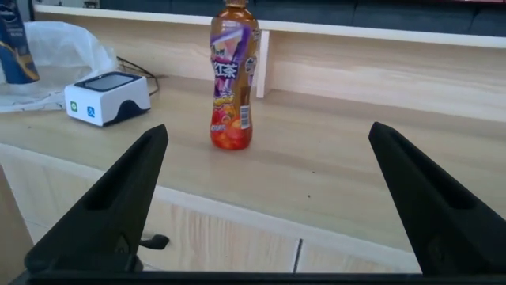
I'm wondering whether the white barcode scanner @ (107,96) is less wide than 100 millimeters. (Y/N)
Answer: N
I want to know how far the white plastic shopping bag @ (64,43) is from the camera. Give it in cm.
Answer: 65.2 centimeters
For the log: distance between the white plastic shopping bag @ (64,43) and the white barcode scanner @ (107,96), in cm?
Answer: 36.7 centimeters
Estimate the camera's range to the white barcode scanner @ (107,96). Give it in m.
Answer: 0.430 meters
